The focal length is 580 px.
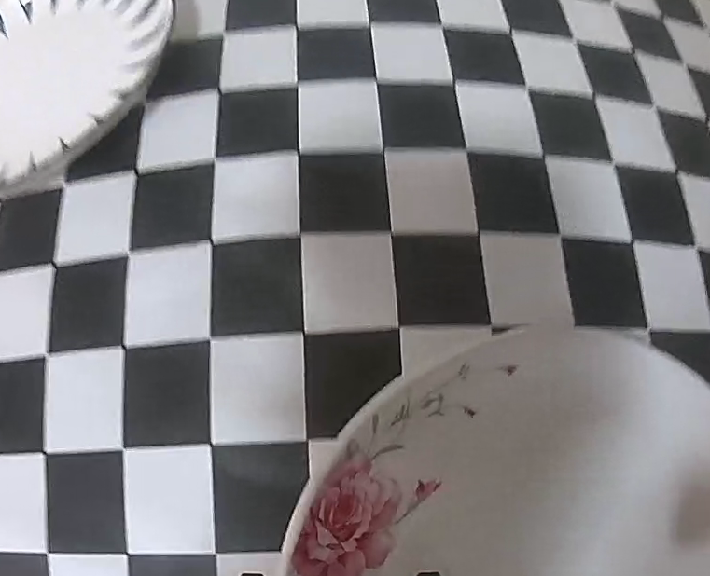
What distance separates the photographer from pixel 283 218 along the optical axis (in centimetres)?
25.5

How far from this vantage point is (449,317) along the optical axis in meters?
0.242

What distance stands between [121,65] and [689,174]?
0.313 meters

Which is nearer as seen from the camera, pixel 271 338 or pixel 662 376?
pixel 662 376

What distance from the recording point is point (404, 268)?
24.9 cm

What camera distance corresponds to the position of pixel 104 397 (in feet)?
0.742

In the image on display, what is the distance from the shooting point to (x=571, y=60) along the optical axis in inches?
11.66

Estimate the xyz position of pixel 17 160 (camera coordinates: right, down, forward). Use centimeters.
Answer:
(-17.9, -8.0, 26.8)

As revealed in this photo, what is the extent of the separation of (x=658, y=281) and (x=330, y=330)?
16.0 centimetres

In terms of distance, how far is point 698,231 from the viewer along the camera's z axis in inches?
10.39

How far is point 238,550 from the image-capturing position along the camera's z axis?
20.6 centimetres

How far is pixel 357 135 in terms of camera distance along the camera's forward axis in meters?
0.271

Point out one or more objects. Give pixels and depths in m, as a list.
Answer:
- leaf-patterned plate [33, 77]: 0.288 m

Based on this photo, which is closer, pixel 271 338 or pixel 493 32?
pixel 271 338

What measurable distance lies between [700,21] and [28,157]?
433 mm

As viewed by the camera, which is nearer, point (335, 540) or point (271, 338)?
point (335, 540)

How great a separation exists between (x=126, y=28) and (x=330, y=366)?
9.28 inches

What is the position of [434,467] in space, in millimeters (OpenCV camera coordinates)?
(30, 65, 200)
